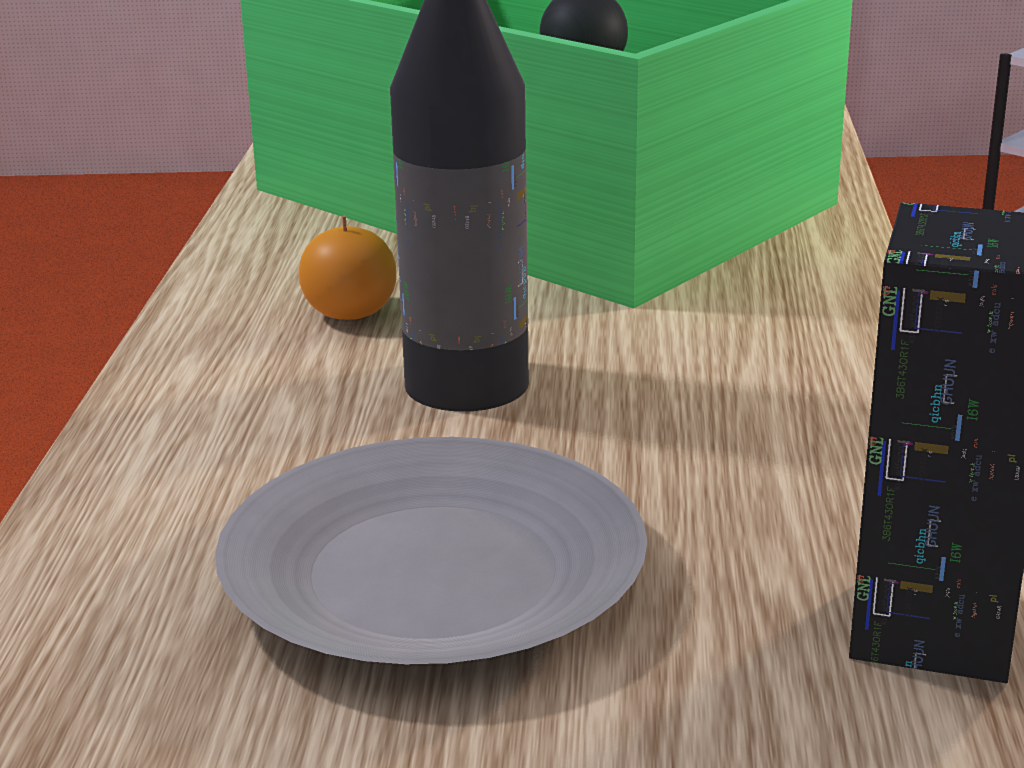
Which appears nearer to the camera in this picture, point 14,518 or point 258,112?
point 14,518

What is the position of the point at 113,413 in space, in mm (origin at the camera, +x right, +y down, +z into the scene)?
(-237, 18, 992)

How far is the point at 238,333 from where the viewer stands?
3.585 feet

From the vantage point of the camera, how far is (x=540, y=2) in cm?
140.9

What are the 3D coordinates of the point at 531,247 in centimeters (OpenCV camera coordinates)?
(1.4, -9.5, 116.2)

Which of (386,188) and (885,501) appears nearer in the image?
(885,501)

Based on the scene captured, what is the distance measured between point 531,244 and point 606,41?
180 millimetres

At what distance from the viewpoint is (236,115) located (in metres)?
4.000

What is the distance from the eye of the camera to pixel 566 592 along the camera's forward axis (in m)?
0.797

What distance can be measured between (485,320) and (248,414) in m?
0.153

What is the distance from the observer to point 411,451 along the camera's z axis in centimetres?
90.3

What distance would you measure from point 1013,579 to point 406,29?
0.632 metres

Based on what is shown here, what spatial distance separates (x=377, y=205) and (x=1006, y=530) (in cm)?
65.8

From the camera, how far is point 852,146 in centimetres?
141.9

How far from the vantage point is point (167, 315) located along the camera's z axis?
1.121 metres

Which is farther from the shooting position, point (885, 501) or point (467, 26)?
point (467, 26)

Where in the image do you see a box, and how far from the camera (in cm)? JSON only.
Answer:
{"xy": [945, 448], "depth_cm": 70.0}

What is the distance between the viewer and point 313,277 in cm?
108.0
